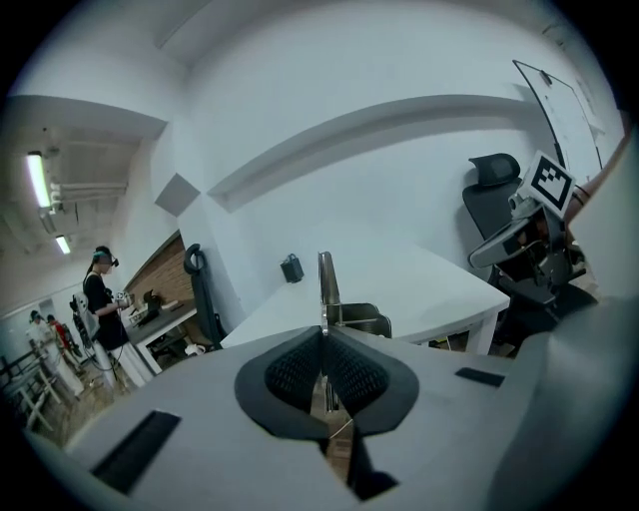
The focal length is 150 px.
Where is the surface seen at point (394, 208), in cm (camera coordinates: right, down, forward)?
(41.8, -25.8, 76.8)

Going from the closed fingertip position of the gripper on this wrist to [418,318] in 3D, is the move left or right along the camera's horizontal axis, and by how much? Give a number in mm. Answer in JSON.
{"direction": "right", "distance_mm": 215}

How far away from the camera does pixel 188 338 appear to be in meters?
1.776

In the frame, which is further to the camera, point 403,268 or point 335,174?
point 335,174

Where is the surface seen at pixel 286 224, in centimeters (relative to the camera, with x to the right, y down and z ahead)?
(-21.2, -19.2, 93.1)

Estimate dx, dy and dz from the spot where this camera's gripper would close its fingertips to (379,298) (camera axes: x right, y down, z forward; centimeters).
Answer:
(17.6, 8.3, 32.2)

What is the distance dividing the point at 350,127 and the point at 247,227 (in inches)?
36.36

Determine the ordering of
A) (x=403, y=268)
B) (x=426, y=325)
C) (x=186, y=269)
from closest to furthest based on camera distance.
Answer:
(x=426, y=325) → (x=403, y=268) → (x=186, y=269)

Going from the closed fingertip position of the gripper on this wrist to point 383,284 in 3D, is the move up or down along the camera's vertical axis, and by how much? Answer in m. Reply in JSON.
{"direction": "down", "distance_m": 0.057}

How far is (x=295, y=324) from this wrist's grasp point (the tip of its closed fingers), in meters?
0.373

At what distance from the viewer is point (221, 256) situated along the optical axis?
0.873m

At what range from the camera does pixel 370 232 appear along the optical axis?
0.825m

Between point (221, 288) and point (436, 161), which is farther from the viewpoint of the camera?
point (221, 288)

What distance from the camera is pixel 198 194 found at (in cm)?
81.4

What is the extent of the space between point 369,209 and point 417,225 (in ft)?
0.950

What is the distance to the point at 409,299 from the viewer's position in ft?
1.214

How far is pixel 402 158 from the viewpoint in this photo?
696 millimetres

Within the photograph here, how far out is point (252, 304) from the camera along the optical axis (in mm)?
997

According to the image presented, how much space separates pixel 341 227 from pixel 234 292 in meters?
0.814

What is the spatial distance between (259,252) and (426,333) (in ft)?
3.361

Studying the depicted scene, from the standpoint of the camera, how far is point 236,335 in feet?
1.484

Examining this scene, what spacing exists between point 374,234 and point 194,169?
1.244m

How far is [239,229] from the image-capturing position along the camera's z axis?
1.026m

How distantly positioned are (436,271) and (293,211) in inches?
31.55

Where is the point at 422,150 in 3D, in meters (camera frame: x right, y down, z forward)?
(0.584, -0.591, 0.654)

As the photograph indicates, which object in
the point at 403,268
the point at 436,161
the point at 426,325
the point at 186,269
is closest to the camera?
the point at 426,325

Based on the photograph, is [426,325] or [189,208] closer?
[426,325]
